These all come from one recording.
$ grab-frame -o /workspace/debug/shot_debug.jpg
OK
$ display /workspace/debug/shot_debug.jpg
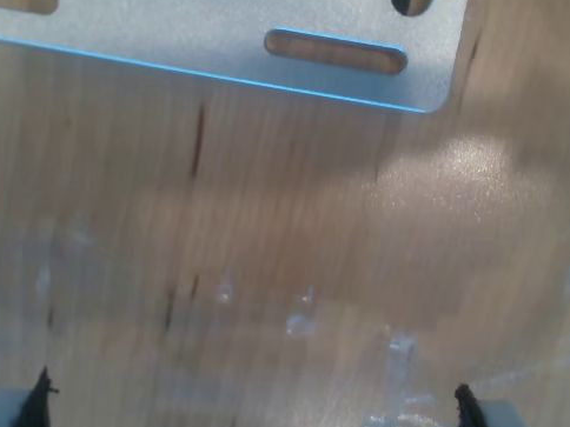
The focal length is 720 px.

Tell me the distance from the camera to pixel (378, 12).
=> 0.157m
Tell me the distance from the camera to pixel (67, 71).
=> 0.160m
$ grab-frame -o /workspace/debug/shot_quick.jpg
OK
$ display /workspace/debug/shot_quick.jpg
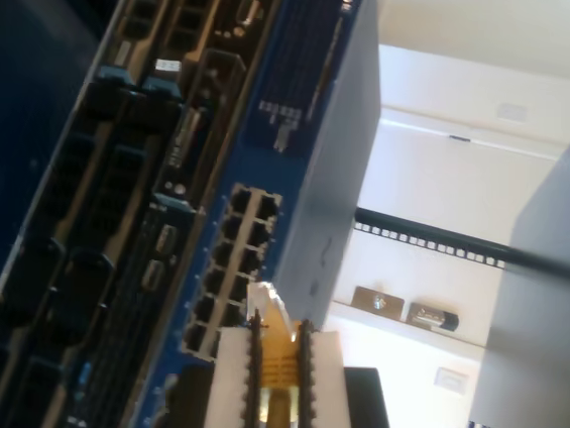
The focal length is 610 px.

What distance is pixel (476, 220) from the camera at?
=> 2.158m
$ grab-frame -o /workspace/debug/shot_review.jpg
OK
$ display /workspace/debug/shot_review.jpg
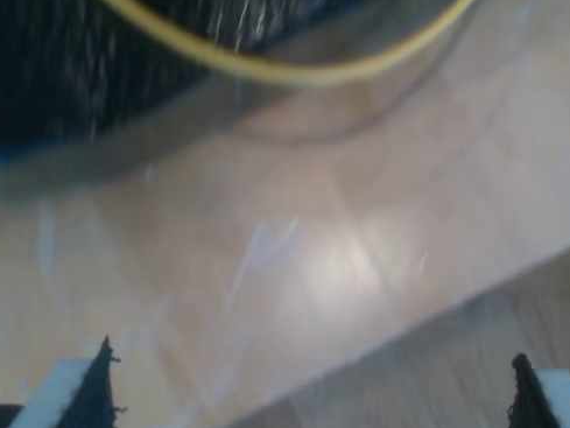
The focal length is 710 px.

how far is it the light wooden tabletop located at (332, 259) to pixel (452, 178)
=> 0.085m
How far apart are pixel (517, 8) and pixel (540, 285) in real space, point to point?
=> 0.801m
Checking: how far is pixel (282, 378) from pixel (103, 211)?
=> 0.141m
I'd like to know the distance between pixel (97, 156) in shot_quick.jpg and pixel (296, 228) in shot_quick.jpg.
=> 0.107m
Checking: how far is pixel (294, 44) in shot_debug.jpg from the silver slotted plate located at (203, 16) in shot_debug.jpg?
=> 0.021m
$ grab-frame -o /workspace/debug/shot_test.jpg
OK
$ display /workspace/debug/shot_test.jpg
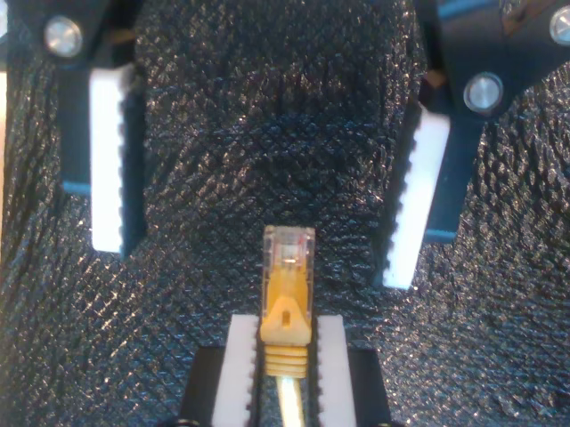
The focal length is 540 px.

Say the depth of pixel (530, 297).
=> 0.353m
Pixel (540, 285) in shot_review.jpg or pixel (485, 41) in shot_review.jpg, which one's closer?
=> Pixel (485, 41) in shot_review.jpg
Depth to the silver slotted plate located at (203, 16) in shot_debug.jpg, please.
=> 0.157m
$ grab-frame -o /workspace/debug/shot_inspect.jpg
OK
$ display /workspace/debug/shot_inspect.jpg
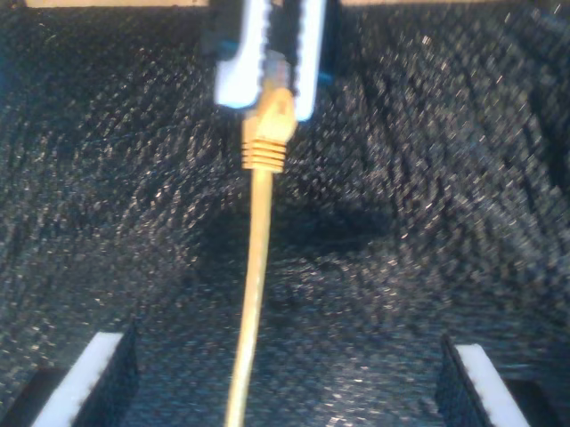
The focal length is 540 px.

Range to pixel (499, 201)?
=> 0.416m
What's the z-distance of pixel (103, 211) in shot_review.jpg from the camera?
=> 0.419m
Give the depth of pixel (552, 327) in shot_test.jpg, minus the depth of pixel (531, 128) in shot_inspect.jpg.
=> -0.071m
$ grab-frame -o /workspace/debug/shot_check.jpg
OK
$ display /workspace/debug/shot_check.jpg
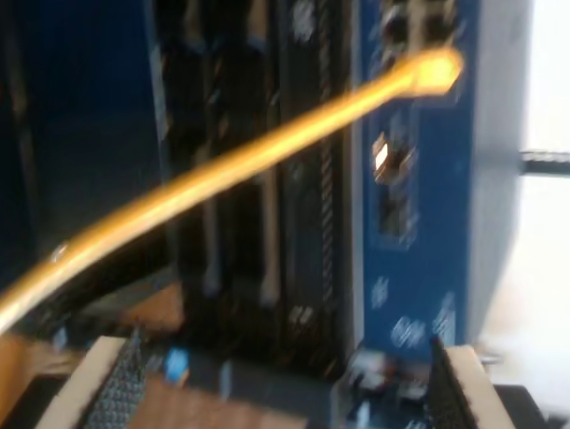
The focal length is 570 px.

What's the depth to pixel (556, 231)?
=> 0.715m
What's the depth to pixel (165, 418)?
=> 1.055m
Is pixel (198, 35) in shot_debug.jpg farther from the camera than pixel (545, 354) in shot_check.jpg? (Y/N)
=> N
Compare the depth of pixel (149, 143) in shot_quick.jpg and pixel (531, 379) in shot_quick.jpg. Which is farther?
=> Pixel (531, 379) in shot_quick.jpg
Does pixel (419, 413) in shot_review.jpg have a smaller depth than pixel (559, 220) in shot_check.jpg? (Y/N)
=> N
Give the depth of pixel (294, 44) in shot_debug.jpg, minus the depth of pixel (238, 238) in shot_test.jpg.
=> -0.209m
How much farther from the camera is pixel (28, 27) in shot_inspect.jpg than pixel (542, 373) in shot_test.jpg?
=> 0.091m
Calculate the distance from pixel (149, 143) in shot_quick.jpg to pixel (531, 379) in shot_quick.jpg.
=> 0.332m
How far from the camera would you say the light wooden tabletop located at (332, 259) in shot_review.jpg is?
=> 0.410m
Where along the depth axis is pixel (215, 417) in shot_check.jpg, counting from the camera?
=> 1.011m
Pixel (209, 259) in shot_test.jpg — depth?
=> 0.371m
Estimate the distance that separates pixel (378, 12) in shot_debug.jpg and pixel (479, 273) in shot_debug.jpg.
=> 0.064m
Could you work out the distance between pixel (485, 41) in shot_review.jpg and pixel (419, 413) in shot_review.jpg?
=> 0.796m
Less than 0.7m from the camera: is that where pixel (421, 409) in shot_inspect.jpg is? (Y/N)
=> Y
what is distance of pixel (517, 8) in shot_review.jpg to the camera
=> 0.430m
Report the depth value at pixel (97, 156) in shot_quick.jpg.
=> 0.312m
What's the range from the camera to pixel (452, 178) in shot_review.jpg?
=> 0.413m
